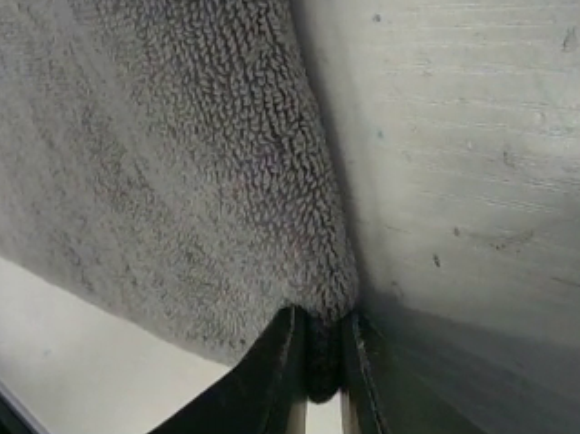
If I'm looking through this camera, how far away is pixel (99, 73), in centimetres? 17.9 centimetres from the camera.
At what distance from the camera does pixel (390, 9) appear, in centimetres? 11.7 centimetres.
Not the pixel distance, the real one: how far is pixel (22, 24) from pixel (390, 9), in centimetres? They're about 12.8 centimetres apart.
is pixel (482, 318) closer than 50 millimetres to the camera no
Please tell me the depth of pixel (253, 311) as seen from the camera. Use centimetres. Close to 16.7 centimetres.
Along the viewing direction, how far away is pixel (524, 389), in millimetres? Somewhere near 122 millimetres.
